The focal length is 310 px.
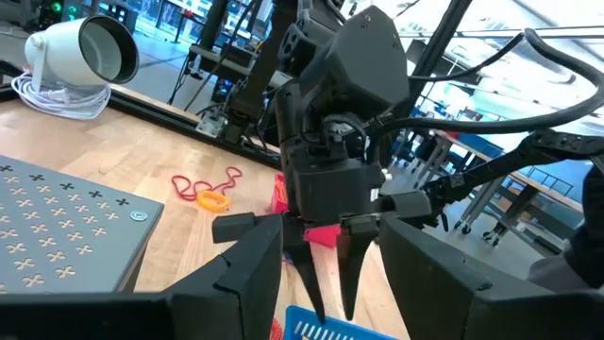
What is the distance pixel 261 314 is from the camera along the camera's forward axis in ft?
0.246

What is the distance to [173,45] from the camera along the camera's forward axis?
4.190 metres

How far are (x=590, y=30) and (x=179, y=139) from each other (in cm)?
407.9

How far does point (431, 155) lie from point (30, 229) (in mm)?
4492

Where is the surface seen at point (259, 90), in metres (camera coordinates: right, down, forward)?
(-0.100, -0.184, 0.674)

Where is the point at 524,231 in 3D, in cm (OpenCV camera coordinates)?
(251.2, 66.3, 345.3)

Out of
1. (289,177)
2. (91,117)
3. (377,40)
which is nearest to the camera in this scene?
(377,40)

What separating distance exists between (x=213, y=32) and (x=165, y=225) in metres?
0.930

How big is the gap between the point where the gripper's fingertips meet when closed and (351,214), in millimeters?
131

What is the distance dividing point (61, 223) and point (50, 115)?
495 millimetres

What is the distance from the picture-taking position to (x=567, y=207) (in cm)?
322.6

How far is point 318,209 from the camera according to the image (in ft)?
0.752

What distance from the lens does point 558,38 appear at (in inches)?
128.29

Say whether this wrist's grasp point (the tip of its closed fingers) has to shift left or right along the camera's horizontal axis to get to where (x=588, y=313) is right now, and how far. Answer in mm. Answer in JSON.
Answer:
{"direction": "right", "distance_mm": 24}

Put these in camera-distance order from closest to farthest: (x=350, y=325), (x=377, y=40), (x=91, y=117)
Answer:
(x=377, y=40)
(x=350, y=325)
(x=91, y=117)

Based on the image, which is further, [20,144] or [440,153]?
[440,153]

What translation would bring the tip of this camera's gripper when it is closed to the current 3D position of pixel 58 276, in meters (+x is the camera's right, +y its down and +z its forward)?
(-0.120, 0.027, 0.026)

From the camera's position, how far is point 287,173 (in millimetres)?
258

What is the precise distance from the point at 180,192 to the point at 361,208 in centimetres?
35.6

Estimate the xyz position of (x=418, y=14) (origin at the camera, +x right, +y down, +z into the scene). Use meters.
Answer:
(1.451, -2.018, 3.847)

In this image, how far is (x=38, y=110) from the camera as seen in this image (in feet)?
1.705

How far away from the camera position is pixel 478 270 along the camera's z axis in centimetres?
6.5

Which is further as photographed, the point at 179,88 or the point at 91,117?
the point at 179,88

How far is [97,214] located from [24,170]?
0.056 meters

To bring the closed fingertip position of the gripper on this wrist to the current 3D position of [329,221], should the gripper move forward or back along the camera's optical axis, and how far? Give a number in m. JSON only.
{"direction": "forward", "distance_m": 0.123}

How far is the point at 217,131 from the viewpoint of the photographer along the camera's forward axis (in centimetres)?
75.2
